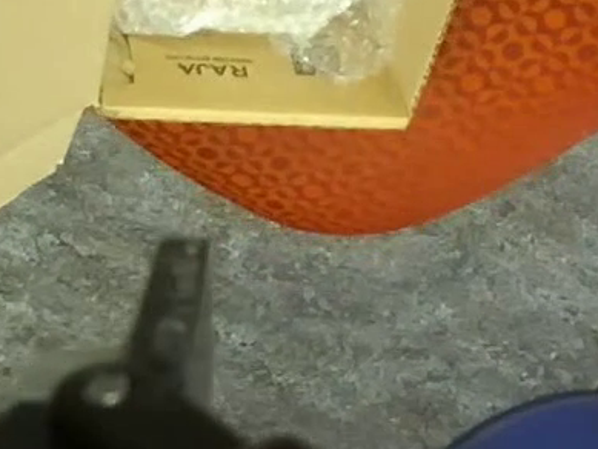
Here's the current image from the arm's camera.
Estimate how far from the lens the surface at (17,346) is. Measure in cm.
138.7 centimetres
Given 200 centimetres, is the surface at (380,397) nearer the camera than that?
yes
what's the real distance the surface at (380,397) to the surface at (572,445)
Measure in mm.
280 millimetres
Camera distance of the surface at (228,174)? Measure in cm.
62.7 centimetres
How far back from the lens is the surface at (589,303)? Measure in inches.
62.6 inches
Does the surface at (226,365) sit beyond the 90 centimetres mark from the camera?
yes
